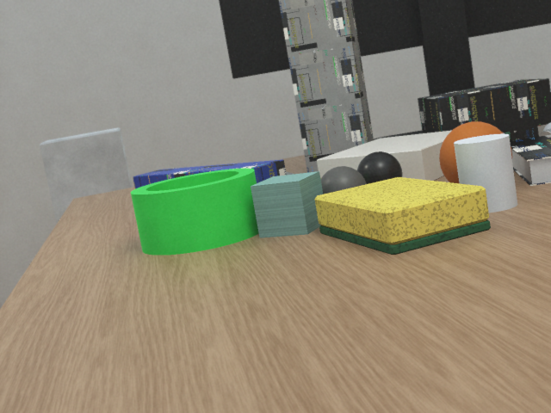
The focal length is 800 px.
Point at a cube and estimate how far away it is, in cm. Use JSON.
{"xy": [287, 204], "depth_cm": 59.7}
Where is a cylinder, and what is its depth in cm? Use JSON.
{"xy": [488, 169], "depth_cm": 55.4}
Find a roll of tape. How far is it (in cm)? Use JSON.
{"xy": [195, 212], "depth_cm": 59.8}
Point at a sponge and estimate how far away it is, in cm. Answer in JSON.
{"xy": [403, 213], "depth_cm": 48.5}
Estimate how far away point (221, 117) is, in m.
3.846
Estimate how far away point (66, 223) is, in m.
0.887
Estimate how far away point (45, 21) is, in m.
3.449
